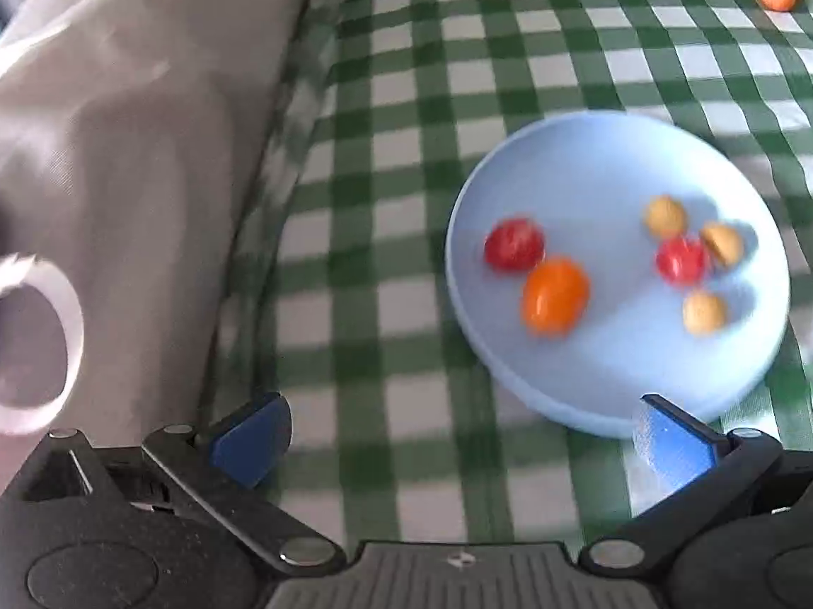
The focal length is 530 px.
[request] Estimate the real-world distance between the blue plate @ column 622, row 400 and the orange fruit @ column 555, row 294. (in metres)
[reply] 0.066 m
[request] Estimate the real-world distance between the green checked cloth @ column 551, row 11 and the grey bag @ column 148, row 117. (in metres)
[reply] 0.325 m
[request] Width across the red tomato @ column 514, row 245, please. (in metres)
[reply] 0.033 m
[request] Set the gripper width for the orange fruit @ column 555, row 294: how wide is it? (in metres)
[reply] 0.034 m
